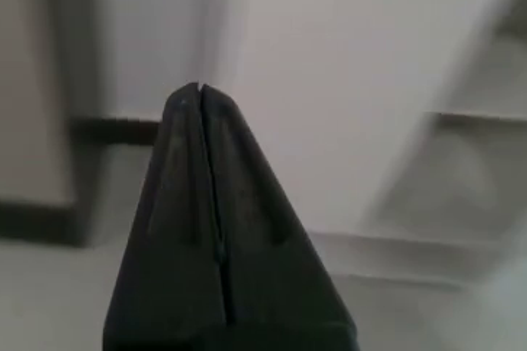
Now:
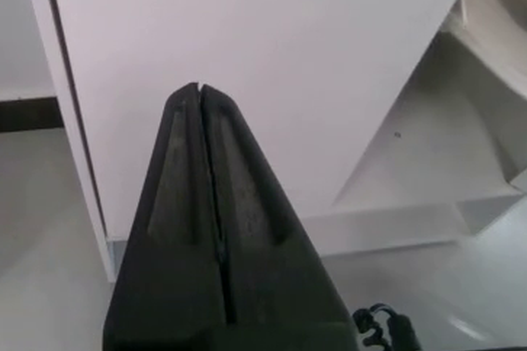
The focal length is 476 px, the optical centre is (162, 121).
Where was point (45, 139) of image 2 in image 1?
[148, 154]
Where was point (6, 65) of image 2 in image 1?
[135, 94]
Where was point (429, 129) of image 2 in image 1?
[443, 189]
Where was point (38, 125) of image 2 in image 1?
[145, 143]
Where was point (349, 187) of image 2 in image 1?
[374, 219]
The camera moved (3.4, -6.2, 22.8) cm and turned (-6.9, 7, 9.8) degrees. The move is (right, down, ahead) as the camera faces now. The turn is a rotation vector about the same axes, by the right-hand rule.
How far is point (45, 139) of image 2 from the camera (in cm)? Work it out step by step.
Same point in image 1: (148, 154)
Lens distortion: small
Corrected for the turn = (148, 154) rotated by (6.9, -7, -9.8) degrees = (91, 104)
Disparity in x = 91 − 45 = 46 px
Pixels from centre = 91 − 162 = -71 px
Depth = (focal length × move right − pixels from centre × move ahead) ÷ disparity = (476 × 3.4 − (-71) × 22.8) ÷ 46 = (1618.4 − (-1618.8)) ÷ 46 = 3237.2 ÷ 46 = 70.4 cm
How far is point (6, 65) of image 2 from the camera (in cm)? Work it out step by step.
Same point in image 1: (135, 94)
Lens distortion: small
Corrected for the turn = (135, 94) rotated by (6.9, -7, -9.8) degrees = (66, 45)
Disparity in x = 66 − 6 = 60 px
Pixels from centre = 66 − 162 = -96 px
Depth = (focal length × move right − pixels from centre × move ahead) ÷ disparity = (476 × 3.4 − (-96) × 22.8) ÷ 60 = (1618.4 − (-2188.8)) ÷ 60 = 3807.2 ÷ 60 = 63.5 cm
